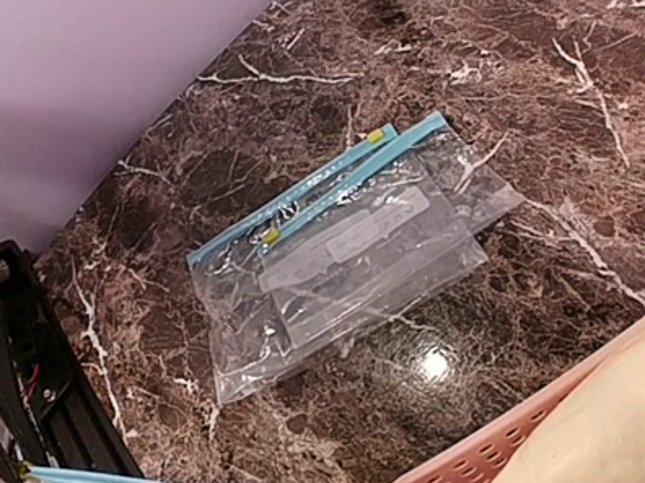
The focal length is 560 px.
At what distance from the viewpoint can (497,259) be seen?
0.380 meters

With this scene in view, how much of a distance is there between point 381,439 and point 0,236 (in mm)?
615

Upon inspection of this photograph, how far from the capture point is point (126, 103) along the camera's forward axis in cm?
74.6

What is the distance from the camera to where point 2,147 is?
653 mm

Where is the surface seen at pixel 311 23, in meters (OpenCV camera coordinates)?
(-0.015, -0.281, 0.685)

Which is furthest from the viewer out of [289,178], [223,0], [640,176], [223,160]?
[223,0]

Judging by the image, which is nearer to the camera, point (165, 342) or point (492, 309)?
point (492, 309)

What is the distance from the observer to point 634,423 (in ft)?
0.622

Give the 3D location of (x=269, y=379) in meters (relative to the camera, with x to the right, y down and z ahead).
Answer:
(-0.039, 0.102, 0.404)

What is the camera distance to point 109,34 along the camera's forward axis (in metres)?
0.695

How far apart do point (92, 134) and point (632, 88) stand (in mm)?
667

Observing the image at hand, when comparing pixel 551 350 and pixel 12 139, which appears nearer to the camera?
pixel 551 350

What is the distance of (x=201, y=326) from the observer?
0.484 metres

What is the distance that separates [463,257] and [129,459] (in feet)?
1.067

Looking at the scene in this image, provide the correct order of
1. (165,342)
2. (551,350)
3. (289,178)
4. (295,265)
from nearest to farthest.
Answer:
(551,350)
(295,265)
(165,342)
(289,178)

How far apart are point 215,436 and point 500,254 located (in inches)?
10.06

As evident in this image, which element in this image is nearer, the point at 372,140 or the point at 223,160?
the point at 372,140

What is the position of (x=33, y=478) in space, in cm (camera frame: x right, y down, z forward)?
(-12.0, 9.7, 19.4)

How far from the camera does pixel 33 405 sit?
0.531 meters

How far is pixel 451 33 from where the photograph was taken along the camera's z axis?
54.1cm

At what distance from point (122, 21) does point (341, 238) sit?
484mm

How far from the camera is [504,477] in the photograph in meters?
0.226

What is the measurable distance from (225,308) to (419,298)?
0.166 meters
